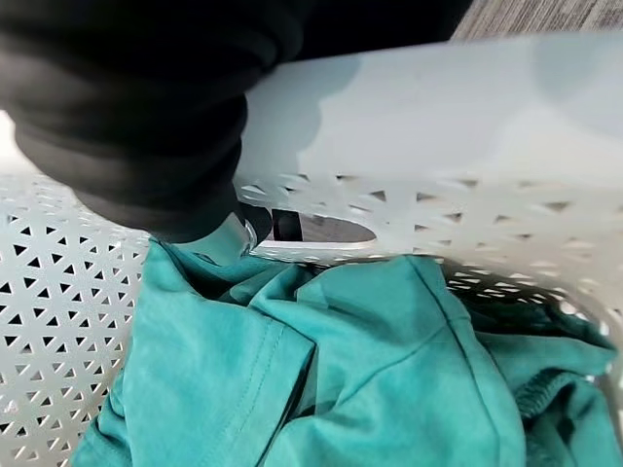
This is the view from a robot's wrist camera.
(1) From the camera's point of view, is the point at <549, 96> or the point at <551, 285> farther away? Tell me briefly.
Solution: The point at <551, 285> is more distant.
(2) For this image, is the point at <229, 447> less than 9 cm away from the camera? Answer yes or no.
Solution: No.
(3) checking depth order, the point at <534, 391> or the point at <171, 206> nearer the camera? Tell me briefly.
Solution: The closer one is the point at <171, 206>.
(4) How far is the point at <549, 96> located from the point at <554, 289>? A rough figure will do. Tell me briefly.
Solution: Roughly 10 cm in a straight line.
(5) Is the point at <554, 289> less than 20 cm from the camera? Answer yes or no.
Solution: Yes.
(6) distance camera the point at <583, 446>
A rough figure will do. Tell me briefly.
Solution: Depth: 11 cm.
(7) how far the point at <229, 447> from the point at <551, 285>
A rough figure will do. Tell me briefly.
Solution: I get 14 cm.
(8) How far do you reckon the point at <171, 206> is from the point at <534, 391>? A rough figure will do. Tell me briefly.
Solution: About 14 cm, straight-line.
